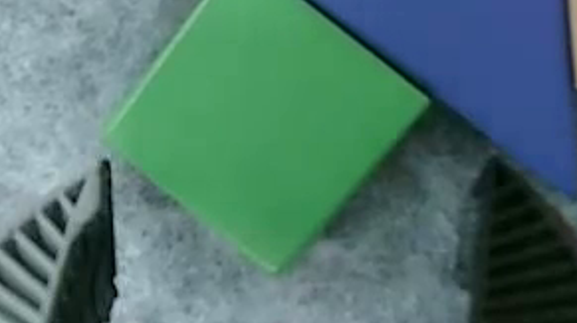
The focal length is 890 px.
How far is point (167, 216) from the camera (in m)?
0.146
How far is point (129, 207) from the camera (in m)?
0.146
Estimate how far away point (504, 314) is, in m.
0.095
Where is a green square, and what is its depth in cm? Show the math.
Pixel: (264, 111)
Edge pixels: (191, 213), (336, 25)
Apparent span = sqrt((336 - 191)**2 + (213 - 25)**2) = 237 px
Real span ~ 3.6 cm
Depth = focal length * real span / apparent span = 890 * 3.6 / 237 = 13.5 cm
